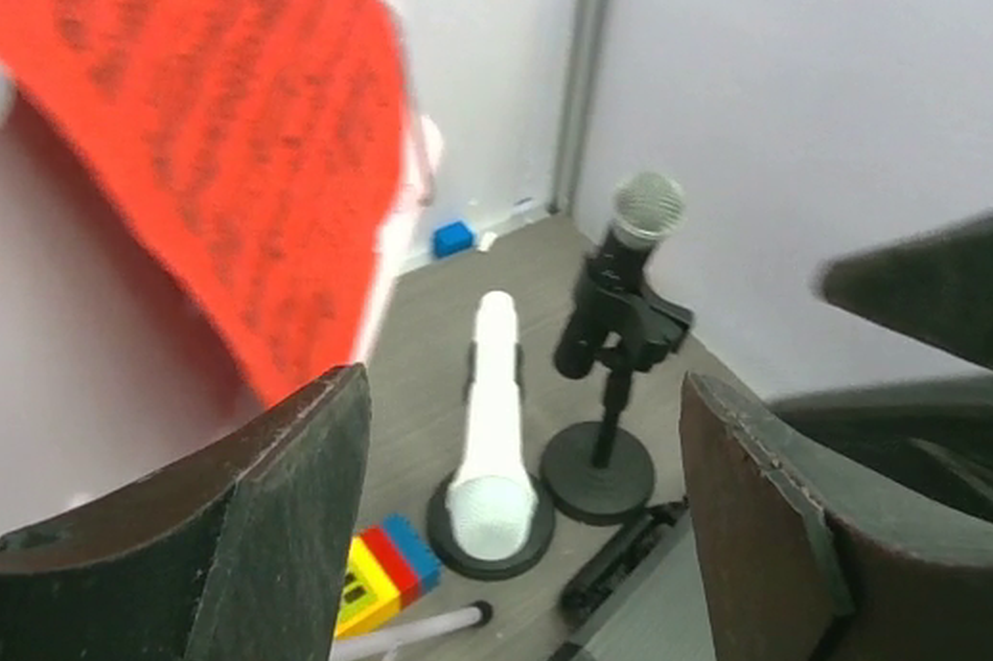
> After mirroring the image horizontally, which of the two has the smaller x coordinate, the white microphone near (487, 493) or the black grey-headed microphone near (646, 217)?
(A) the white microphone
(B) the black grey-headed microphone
B
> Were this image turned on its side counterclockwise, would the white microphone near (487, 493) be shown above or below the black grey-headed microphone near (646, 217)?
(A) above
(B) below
B
